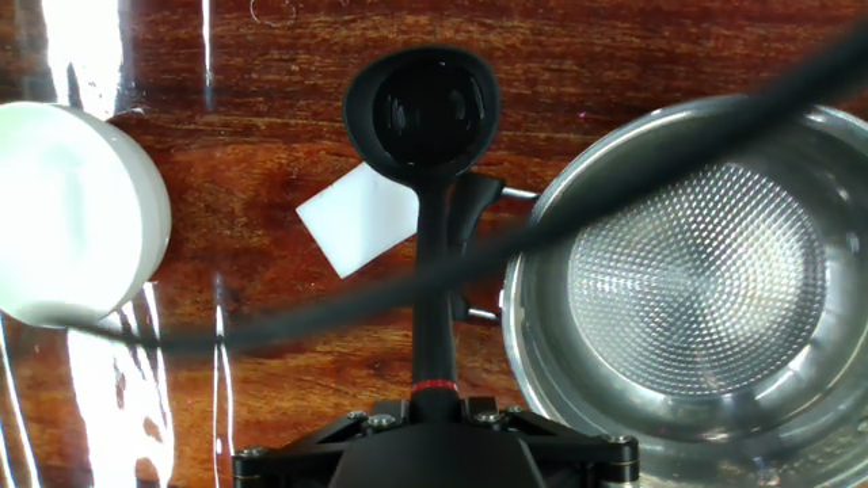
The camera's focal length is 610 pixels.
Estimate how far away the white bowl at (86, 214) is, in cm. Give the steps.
Real size ≈ 17.2 cm
Edge pixels: (85, 114), (85, 319)
Apparent size = 319 - 114 = 205 px
Distance from the camera = focal length × real size / apparent size = 610 × 17.2 / 205 = 51.2 cm
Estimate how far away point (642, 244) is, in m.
0.48
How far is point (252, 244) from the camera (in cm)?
55.0
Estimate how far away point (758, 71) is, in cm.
45.1
